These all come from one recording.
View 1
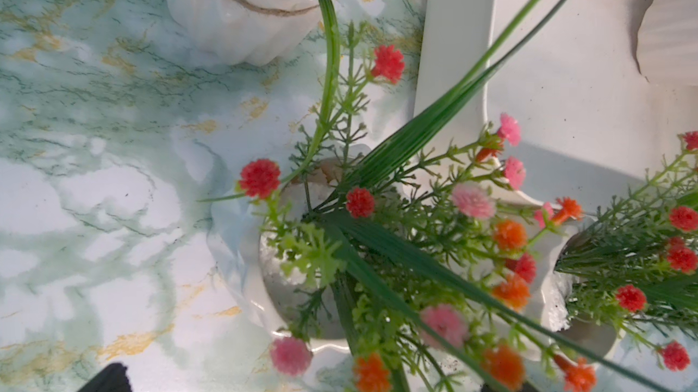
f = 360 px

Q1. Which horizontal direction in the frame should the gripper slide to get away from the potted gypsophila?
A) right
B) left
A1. B)

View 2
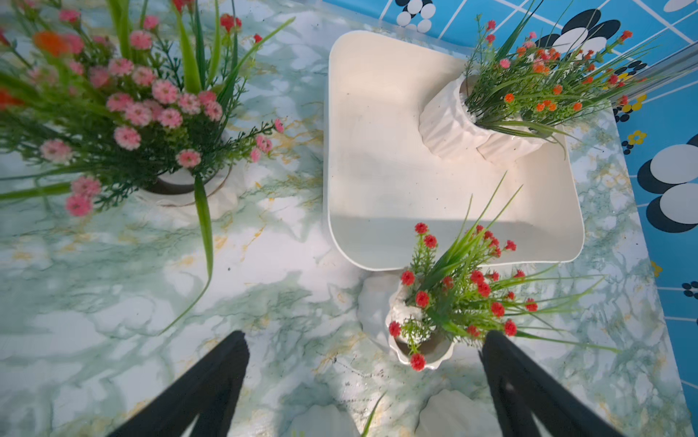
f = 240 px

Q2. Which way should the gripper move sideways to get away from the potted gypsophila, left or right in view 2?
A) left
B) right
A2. B)

